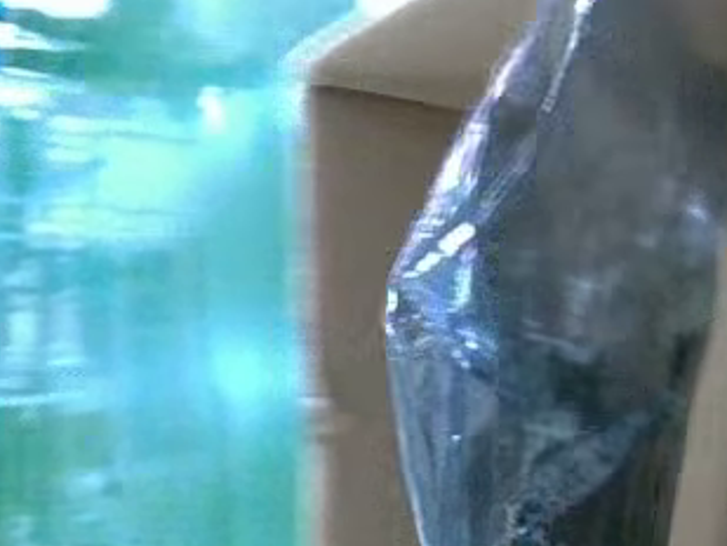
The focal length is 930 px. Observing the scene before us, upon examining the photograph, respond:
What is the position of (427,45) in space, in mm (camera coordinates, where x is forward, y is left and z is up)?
(265, -19, 65)

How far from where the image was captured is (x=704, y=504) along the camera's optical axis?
0.33 meters

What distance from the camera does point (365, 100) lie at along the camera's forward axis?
0.30m

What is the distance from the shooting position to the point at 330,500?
0.914 ft

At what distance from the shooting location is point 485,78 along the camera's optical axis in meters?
0.29

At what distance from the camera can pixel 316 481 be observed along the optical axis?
279 millimetres

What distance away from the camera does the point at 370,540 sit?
0.28 metres

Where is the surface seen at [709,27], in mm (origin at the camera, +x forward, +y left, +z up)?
(252, -96, 69)

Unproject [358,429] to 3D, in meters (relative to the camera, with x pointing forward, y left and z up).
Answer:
(0.286, 0.001, -0.048)

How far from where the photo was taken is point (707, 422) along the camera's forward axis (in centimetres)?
33.6

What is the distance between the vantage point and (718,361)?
13.11 inches

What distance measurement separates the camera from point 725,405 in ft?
1.08
